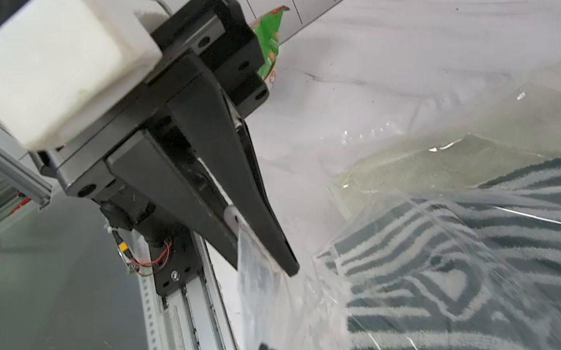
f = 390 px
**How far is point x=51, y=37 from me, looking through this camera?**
about 71 millimetres

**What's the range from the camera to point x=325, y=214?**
about 492 millimetres

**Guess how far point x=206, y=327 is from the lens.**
about 467 millimetres

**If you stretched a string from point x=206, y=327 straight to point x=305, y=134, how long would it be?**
about 285 millimetres

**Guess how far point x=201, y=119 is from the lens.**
about 150 millimetres

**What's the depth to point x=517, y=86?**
about 497 millimetres

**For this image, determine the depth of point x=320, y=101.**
about 616 millimetres

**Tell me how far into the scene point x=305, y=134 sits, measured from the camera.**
about 587 millimetres

